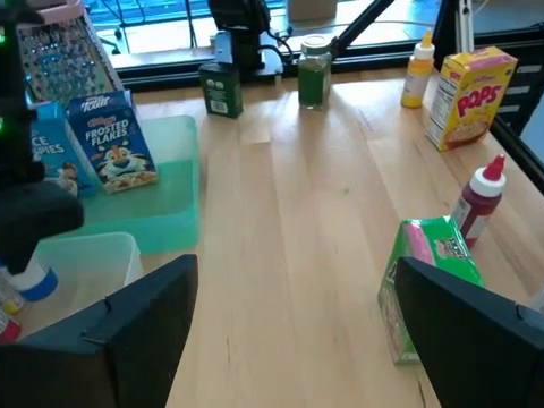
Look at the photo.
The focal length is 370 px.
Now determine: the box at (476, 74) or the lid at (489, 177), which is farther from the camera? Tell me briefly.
The box, I'd say.
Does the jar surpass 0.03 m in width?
Yes
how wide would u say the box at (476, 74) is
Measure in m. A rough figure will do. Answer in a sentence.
It's about 0.09 m across.
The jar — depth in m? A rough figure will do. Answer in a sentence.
The camera is 0.56 m from the jar.
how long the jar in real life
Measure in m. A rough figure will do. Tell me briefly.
Looks like 0.11 m.
